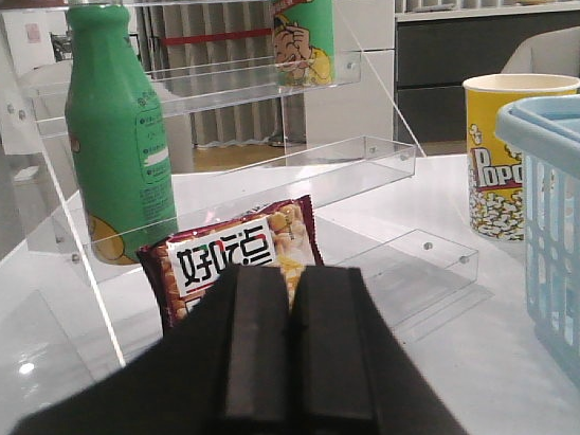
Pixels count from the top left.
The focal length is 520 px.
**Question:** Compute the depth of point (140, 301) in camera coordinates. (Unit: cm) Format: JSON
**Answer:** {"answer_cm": 53.5}

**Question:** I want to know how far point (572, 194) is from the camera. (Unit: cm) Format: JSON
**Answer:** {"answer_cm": 34.8}

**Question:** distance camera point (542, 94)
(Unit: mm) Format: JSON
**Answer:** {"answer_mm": 513}

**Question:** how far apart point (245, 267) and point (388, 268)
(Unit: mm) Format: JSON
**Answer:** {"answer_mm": 465}

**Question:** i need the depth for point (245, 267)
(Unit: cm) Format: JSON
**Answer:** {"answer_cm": 11.3}

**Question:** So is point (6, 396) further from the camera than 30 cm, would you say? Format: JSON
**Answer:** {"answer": true}

